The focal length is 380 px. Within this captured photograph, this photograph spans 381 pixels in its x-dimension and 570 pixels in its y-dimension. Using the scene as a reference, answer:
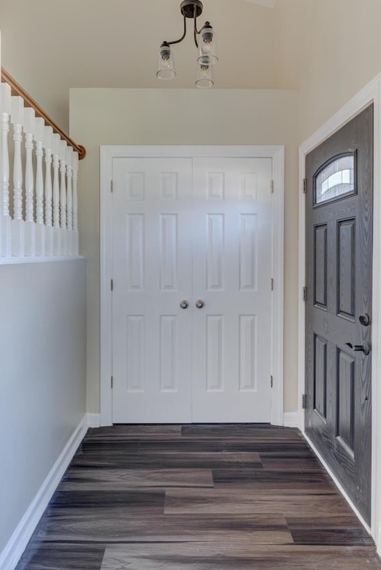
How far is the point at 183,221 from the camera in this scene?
275 centimetres

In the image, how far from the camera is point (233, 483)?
2217 mm

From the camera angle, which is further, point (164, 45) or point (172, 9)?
point (172, 9)

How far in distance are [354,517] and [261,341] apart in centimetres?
118

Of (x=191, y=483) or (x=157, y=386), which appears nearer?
(x=191, y=483)

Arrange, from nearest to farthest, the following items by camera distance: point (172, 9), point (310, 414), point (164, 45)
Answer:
1. point (164, 45)
2. point (310, 414)
3. point (172, 9)

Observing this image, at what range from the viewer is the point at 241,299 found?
282 centimetres

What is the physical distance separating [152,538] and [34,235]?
150 cm

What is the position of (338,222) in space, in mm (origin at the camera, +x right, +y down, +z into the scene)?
(806, -344, 2069)

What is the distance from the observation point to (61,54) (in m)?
3.13

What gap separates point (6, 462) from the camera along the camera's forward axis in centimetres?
158

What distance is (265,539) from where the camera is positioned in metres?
1.81

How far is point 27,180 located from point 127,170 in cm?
101

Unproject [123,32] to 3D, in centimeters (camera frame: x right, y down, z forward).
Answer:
(-58, -219, 313)

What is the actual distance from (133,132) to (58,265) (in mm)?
1151

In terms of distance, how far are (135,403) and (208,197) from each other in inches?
62.9

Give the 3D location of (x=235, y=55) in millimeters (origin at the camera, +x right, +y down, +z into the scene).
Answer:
(395, -2027, 3204)

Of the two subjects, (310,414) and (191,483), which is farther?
(310,414)

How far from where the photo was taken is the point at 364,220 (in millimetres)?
1743

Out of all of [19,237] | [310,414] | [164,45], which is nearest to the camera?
[19,237]

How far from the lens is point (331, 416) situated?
88.4 inches

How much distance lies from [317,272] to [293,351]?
0.69 m

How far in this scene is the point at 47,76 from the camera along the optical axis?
315 centimetres
